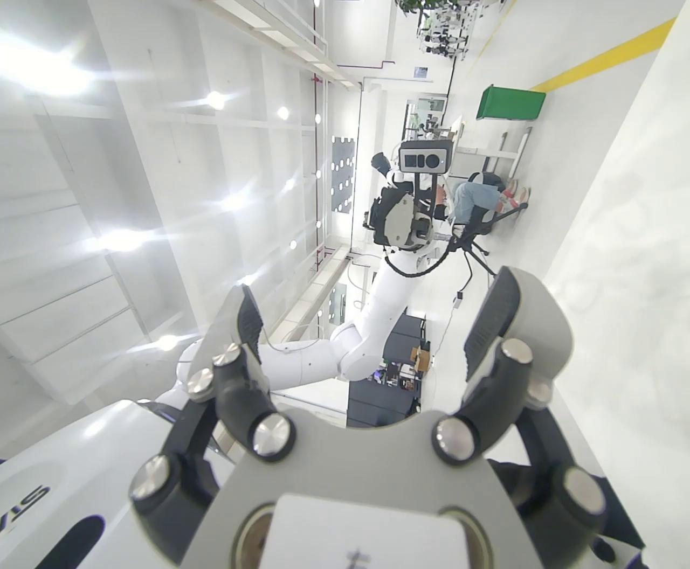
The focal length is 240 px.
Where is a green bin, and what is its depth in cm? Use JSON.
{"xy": [499, 103], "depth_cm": 205.1}
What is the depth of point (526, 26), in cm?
268.7
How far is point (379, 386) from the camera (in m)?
5.26
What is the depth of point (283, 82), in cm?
608.5
